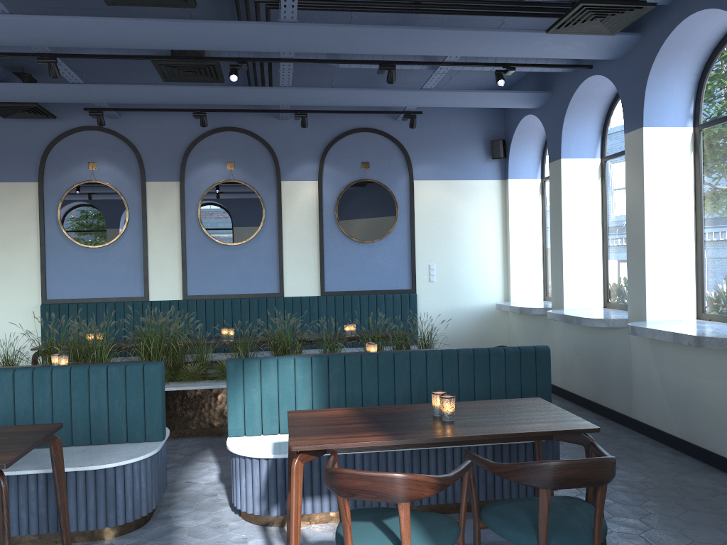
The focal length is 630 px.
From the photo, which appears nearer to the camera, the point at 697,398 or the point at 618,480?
the point at 618,480

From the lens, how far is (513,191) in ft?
28.3

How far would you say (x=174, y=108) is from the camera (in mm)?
7587

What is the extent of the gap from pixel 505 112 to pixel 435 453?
238 inches

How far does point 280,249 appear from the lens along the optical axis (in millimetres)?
8282

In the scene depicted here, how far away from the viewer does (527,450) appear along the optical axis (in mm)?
3894

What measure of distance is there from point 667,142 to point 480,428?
374 centimetres

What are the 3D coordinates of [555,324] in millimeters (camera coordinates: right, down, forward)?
(2212, 601, 7251)

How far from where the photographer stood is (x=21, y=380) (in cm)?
387

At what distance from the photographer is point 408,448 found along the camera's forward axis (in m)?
2.97

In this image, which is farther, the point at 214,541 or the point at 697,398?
the point at 697,398

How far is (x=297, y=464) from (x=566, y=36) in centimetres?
433

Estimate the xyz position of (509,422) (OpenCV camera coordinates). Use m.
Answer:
(0.71, 0.73, 3.07)

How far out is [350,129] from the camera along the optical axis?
8.42m

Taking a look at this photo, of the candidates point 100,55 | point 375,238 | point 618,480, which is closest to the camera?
point 618,480

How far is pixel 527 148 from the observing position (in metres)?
8.55

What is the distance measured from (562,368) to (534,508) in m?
4.67

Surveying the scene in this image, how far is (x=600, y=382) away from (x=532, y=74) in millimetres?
3829

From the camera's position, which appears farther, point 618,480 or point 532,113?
point 532,113

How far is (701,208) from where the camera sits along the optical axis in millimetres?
5443

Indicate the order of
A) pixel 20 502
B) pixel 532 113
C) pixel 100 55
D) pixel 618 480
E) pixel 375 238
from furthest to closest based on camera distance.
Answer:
pixel 375 238 > pixel 532 113 > pixel 100 55 > pixel 618 480 > pixel 20 502

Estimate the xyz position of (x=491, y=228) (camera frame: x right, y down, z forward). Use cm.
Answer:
(177, -61, 870)

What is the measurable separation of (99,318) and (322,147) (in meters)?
3.61
